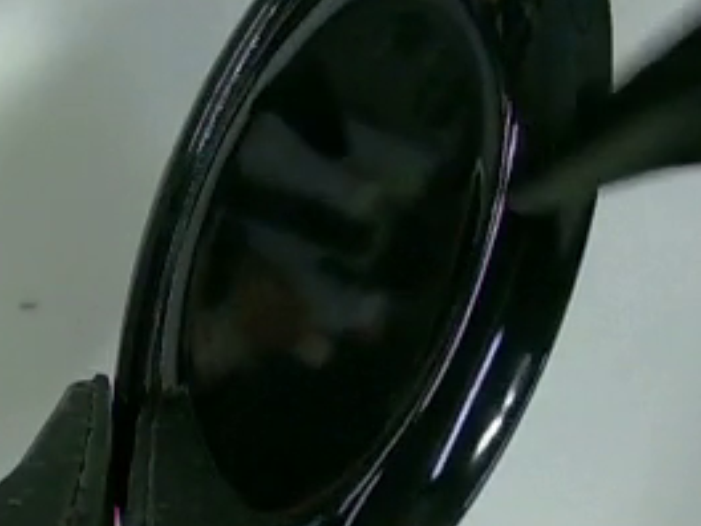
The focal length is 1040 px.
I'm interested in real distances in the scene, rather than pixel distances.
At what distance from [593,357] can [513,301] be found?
0.22m

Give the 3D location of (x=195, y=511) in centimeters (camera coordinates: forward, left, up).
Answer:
(9.6, 1.5, -2.3)

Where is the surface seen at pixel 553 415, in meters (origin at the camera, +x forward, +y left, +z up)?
(0.408, -0.075, -0.058)

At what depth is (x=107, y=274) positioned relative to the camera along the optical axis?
316 millimetres

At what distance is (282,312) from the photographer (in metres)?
0.16

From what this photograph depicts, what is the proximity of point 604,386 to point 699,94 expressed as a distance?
26.8 cm

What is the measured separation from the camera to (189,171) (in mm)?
128

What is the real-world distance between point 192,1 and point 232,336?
0.630ft

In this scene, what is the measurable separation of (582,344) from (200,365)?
0.28 metres

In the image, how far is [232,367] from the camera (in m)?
0.16

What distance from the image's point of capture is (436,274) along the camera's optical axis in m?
0.19

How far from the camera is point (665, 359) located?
0.43m

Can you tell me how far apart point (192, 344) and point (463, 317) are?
0.06 meters

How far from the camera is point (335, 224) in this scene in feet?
0.56

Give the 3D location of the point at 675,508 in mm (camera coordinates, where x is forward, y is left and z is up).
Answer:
(445, -130, -100)

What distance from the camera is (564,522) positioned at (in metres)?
0.42

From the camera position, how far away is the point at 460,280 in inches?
7.69
